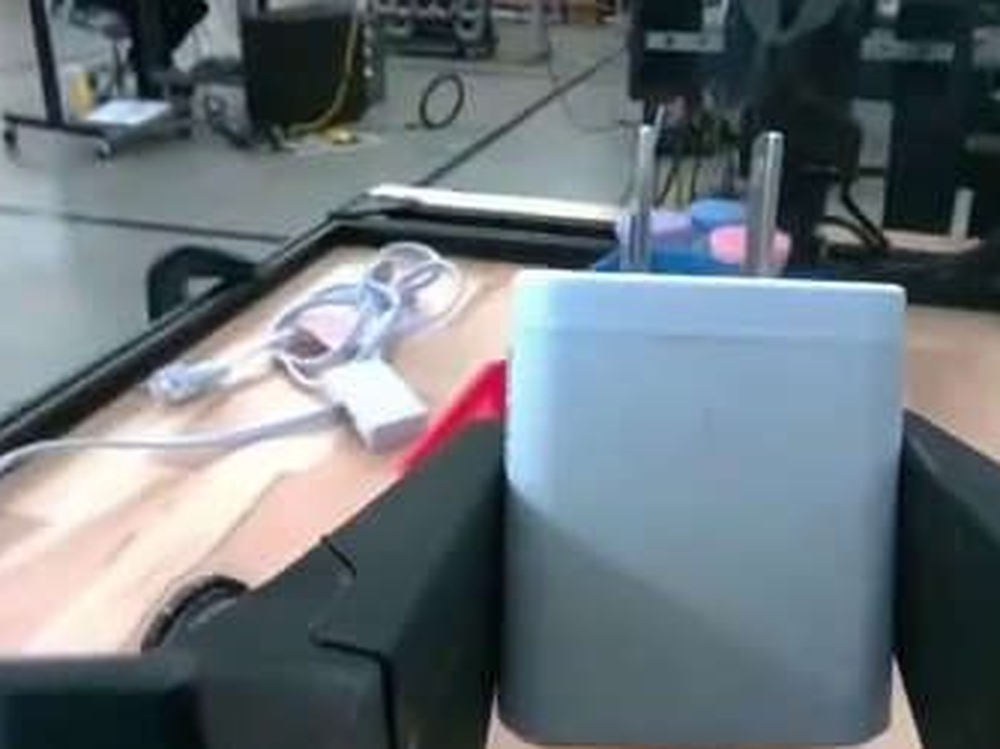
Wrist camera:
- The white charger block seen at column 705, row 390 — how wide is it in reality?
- 3.6 centimeters
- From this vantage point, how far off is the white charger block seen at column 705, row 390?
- 9.0 centimeters
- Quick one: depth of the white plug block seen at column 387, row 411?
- 52.0 centimeters
